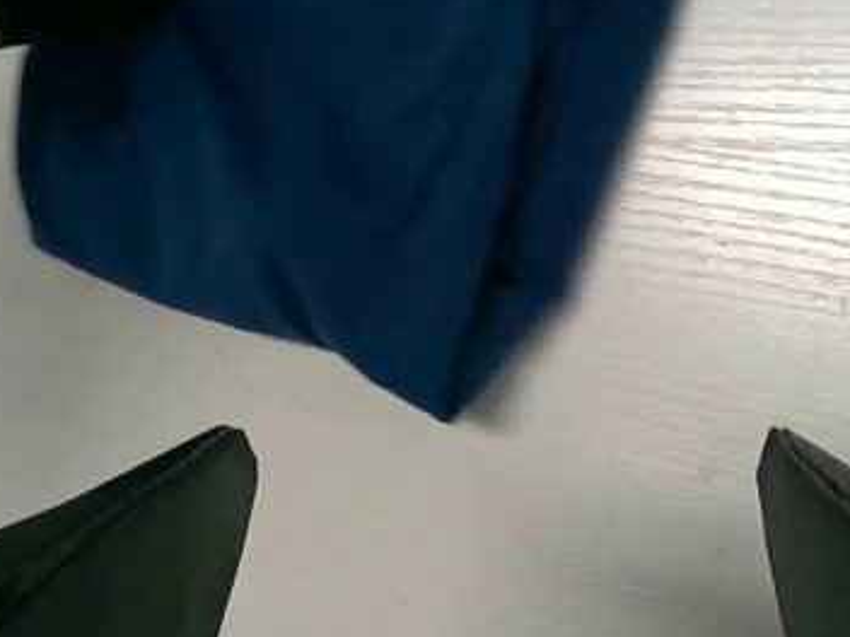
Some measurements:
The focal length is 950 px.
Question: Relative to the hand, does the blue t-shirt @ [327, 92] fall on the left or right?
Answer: left

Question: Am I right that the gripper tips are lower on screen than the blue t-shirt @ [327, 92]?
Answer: yes

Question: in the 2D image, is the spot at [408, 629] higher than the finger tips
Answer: no

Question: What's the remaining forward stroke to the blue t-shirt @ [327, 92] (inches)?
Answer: 7.0 inches

